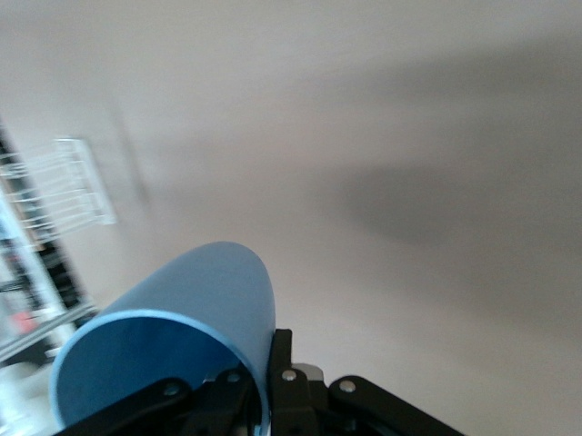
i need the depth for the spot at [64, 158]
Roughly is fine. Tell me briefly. The spot at [64, 158] is at a depth of 99 centimetres.
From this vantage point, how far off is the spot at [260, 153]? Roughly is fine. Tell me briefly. The camera is separated from the spot at [260, 153] by 47 centimetres.
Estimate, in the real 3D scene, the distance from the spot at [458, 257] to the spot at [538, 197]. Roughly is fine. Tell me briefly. Going straight from the spot at [458, 257] to the spot at [538, 197] covers 9 centimetres.
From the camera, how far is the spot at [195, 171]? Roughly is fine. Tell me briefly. The estimated depth of the spot at [195, 171] from the camera is 59 centimetres.
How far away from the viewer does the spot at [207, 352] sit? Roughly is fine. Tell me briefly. The spot at [207, 352] lies at roughly 19 centimetres from the camera.
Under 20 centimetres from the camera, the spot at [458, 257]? no
